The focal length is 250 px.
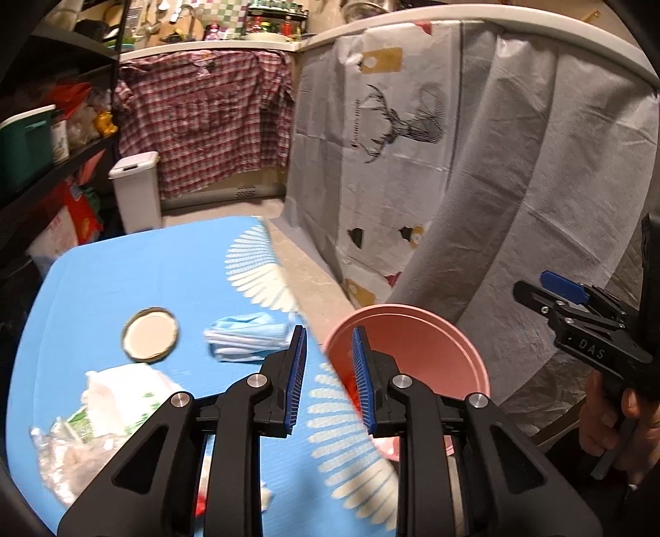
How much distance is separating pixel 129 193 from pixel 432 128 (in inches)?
38.90

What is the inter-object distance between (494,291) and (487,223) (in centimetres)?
11.4

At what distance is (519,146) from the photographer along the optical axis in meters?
0.266

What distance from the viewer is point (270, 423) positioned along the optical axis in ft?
0.201

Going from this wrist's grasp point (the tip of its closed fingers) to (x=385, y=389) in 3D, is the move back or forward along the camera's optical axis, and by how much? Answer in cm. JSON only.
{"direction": "back", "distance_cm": 5.6}

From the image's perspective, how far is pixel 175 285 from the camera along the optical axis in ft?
1.014

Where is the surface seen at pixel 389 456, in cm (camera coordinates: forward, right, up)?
(20.7, 6.1, -19.4)

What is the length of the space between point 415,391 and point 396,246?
0.524 m

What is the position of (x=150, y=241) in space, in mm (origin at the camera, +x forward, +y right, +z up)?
(374, -326, 50)

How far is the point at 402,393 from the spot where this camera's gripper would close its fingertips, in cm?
6.5

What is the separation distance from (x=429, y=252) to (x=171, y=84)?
1129 mm

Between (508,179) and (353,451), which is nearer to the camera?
(353,451)

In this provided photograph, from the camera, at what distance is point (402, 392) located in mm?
70

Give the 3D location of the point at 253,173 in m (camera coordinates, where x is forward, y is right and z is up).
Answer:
(1.175, -0.389, 0.482)

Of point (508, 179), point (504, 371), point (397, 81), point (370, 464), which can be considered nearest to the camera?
point (370, 464)

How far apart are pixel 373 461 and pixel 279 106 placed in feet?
4.004

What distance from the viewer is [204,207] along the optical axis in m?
1.149

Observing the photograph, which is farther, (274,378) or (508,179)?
(508,179)

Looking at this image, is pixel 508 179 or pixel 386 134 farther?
pixel 386 134

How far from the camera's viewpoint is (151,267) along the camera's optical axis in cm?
32.7

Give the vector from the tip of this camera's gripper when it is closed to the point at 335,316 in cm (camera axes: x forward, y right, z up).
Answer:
(61.1, 1.4, -10.3)

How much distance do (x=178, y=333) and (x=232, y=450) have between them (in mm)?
256

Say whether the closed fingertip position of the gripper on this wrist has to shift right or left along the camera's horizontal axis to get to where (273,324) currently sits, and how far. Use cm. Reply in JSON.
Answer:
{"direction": "left", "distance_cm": 5.6}

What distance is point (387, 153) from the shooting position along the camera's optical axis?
0.488 metres

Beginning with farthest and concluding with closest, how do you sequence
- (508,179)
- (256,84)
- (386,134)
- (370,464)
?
(256,84)
(386,134)
(508,179)
(370,464)

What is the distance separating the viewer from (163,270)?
32.7cm

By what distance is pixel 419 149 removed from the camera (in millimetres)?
430
